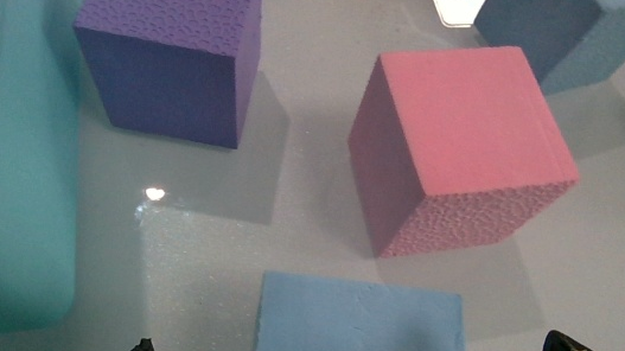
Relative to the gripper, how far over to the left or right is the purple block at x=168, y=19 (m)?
I'd say 0.053 metres left.
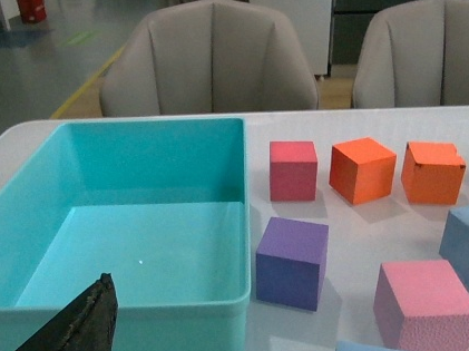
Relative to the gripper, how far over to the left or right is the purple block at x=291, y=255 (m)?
I'd say 0.033 metres right.
